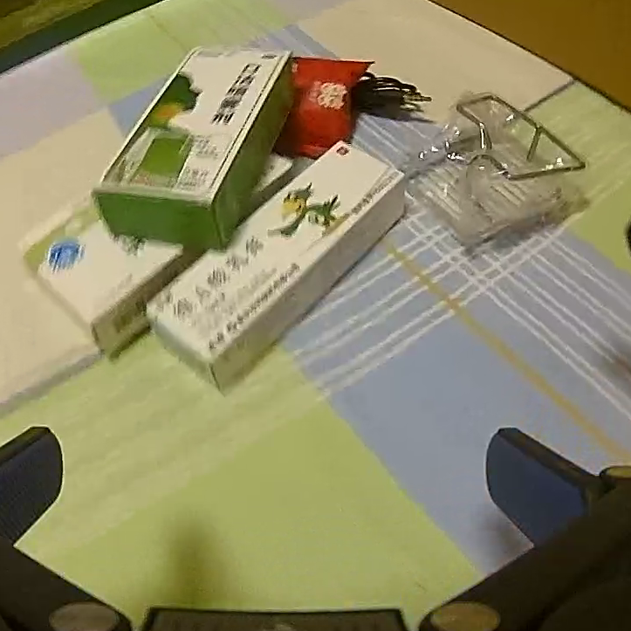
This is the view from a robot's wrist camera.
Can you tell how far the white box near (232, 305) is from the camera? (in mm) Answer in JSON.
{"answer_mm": 257}
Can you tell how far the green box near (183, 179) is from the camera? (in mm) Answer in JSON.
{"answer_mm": 260}
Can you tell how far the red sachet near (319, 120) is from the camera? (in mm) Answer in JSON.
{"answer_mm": 339}
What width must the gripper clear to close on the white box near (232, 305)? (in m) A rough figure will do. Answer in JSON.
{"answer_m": 0.05}
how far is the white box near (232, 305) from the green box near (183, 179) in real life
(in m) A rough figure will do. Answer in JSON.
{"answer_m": 0.05}
